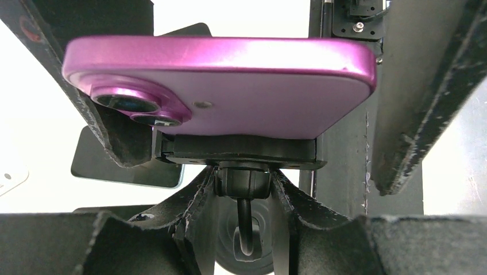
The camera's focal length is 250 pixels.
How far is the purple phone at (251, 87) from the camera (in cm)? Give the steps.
Physical span ≈ 6.9 cm
Opposite edges: (72, 85), (374, 89)
Span in pixels = sqrt((374 - 72)^2 + (89 - 85)^2) = 302 px
Depth = focal length * physical span / span in pixels = 250 * 6.9 / 302 = 5.7 cm
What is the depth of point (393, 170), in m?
0.07
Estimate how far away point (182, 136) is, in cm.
10.3
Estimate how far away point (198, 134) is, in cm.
10.0
